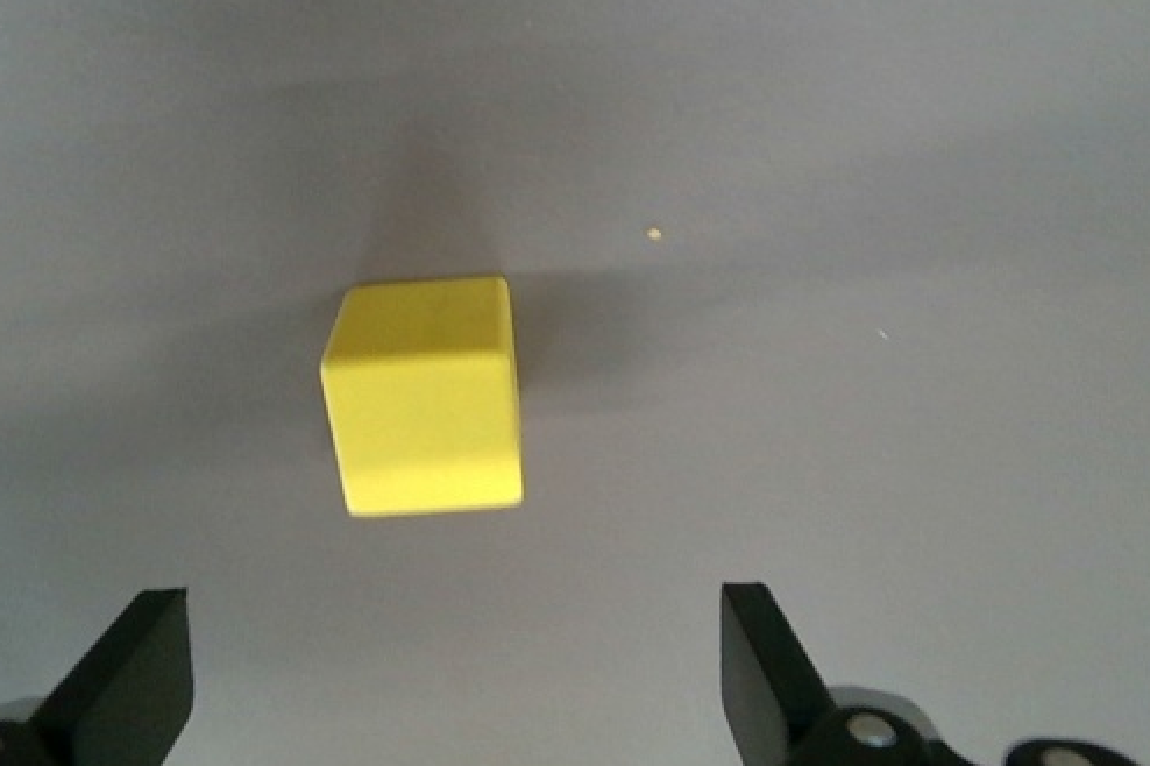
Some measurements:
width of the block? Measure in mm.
53 mm
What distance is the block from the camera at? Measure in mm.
243 mm
